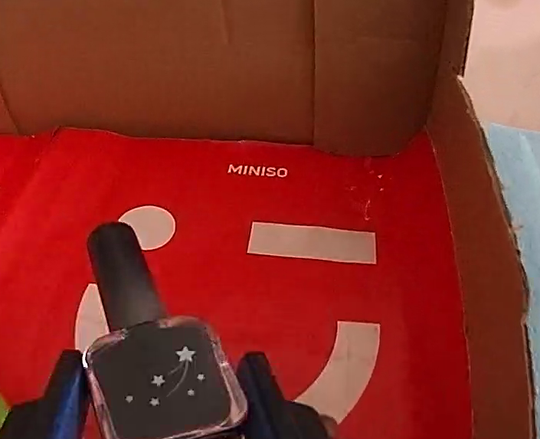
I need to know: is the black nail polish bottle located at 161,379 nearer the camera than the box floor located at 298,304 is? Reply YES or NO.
YES.
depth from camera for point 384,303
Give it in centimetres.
Around 21.2 centimetres.
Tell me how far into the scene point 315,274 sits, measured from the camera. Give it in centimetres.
Around 22.5 centimetres.
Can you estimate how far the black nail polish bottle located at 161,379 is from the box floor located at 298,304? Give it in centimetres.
Around 11.9 centimetres.
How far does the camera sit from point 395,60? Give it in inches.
Around 9.4 inches.
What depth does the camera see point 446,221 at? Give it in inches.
Around 8.5 inches.
